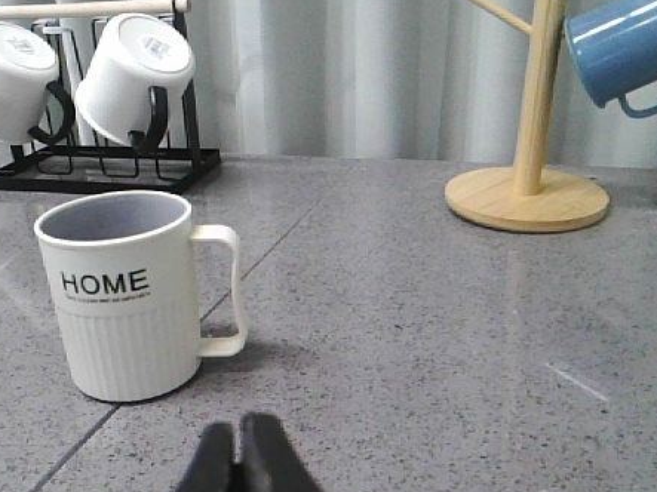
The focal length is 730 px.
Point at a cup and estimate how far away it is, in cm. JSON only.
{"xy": [116, 249], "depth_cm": 35.4}
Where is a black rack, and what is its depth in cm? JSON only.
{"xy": [77, 168], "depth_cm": 79.6}
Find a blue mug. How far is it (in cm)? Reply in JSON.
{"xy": [631, 42], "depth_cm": 52.5}
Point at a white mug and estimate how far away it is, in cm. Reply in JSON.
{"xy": [8, 74], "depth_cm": 67.8}
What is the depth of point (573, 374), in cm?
39.5
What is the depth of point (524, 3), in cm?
66.7
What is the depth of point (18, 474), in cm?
35.1
